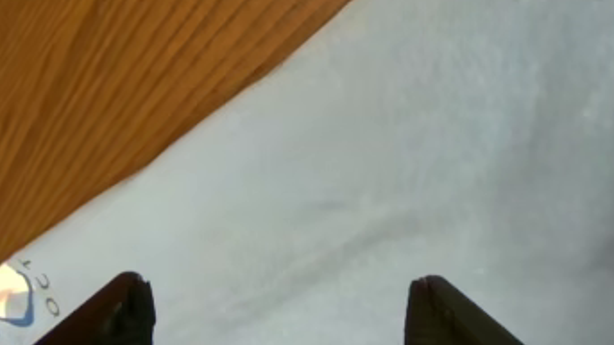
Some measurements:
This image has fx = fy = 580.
Q: Is the gripper currently to the right of the grey garment located at (552, 131), so that it must move left? Answer yes or no.
A: no
Q: How much more forward travel do the fingers need to be level with the grey garment located at (552, 131)? (Unit: inches) Round it.
A: about 4 inches
